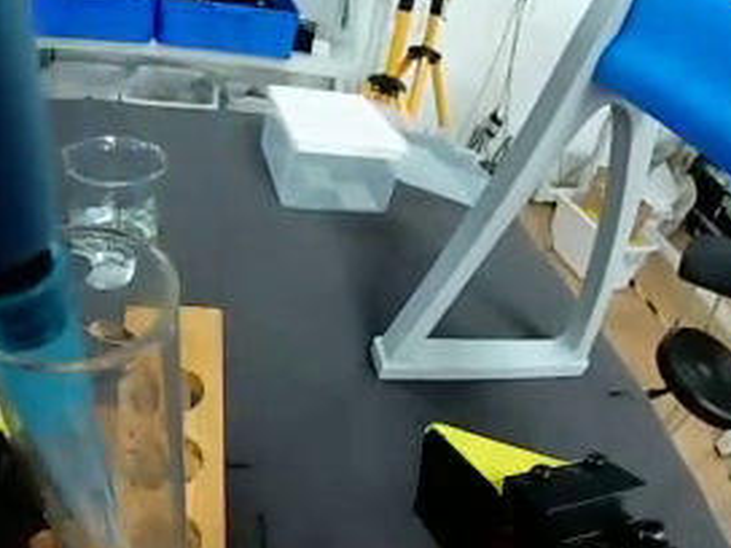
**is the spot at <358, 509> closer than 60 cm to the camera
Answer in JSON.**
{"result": true}

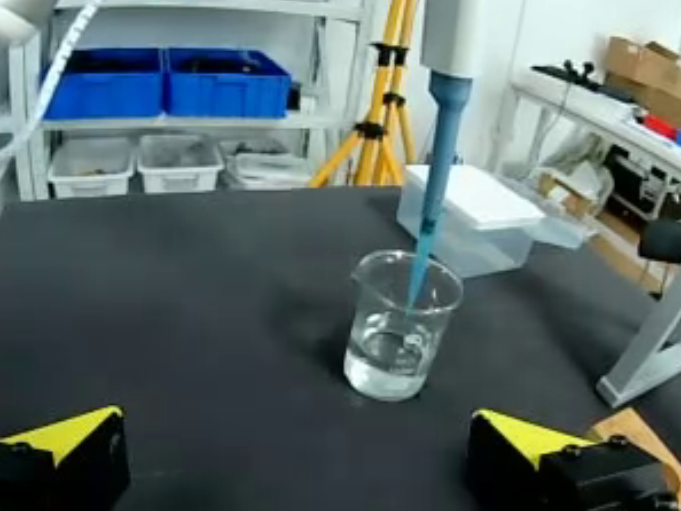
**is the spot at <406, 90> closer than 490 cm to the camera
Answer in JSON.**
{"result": true}

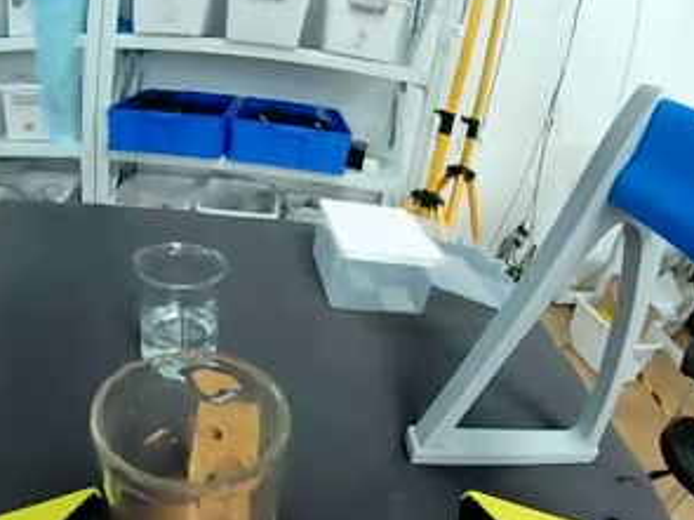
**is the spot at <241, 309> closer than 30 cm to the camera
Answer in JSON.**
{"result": false}

